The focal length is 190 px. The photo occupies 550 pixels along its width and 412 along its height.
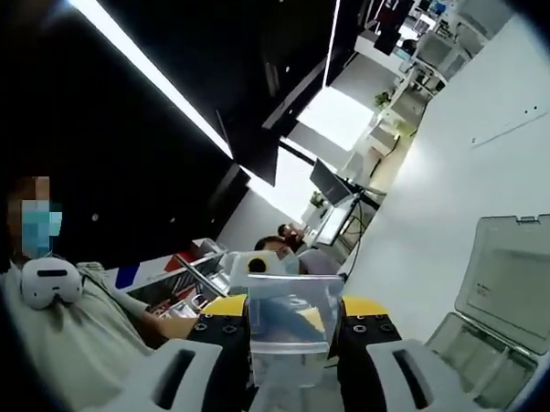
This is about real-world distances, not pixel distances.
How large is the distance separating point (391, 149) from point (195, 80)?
3.99 meters

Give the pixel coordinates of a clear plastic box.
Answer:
(504, 301)

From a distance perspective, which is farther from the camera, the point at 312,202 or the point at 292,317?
the point at 312,202

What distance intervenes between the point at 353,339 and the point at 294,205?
13.963ft

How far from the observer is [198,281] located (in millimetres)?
2037

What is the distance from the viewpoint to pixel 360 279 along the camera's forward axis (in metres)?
0.53

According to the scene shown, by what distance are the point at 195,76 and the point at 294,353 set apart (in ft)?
8.86

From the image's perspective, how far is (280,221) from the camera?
4361 mm

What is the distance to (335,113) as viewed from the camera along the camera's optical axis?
14.525 feet

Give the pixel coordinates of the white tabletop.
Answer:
[454, 171]

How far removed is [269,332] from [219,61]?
2.90m

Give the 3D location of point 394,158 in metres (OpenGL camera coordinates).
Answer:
(2.393, 0.988, -3.285)

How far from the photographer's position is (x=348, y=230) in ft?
5.96

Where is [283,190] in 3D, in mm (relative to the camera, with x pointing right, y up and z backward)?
(198, 353, -4375)

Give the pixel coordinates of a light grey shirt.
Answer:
(70, 354)

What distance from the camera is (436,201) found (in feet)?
1.19

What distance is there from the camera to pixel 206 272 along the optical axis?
2.58m

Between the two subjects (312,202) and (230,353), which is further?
(312,202)

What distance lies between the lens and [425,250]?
313 millimetres

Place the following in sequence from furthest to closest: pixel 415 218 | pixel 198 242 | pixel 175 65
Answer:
pixel 198 242, pixel 175 65, pixel 415 218

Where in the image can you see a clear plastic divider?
(290, 314)
